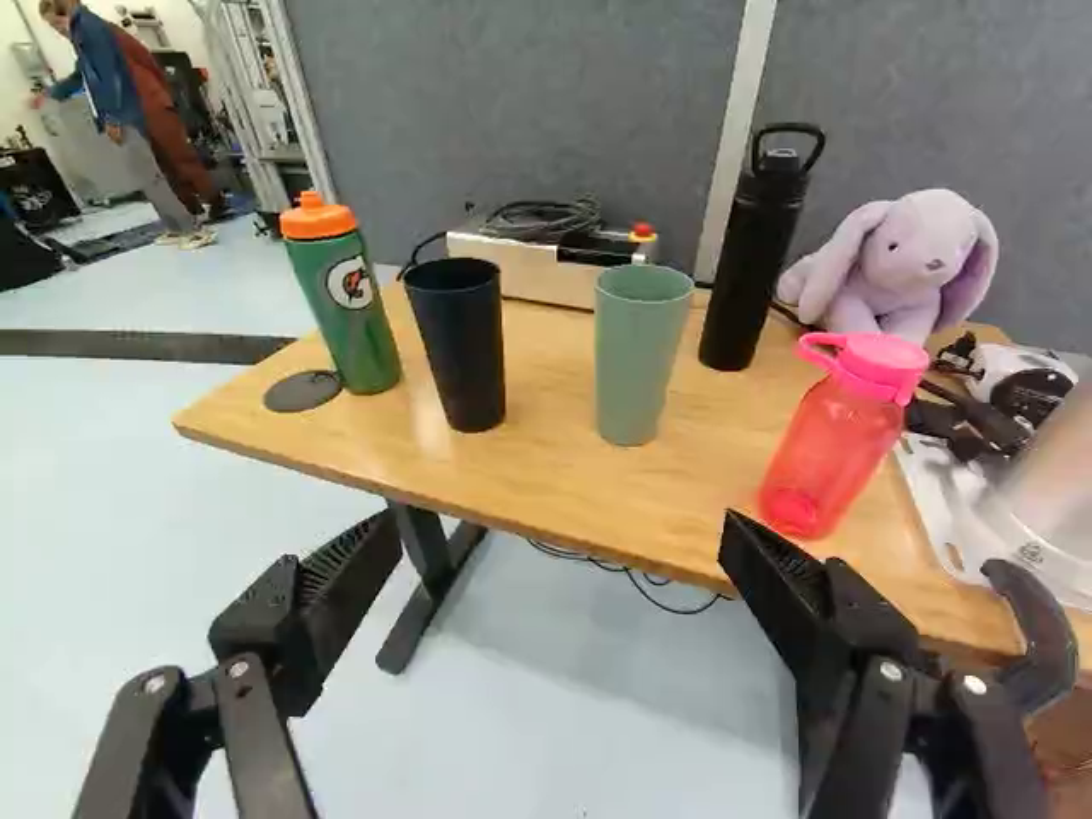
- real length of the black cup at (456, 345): 171 mm.
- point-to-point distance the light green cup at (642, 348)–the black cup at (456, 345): 165 mm.
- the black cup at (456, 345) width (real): 71 mm.
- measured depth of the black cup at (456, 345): 366 mm.
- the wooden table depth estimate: 399 mm.
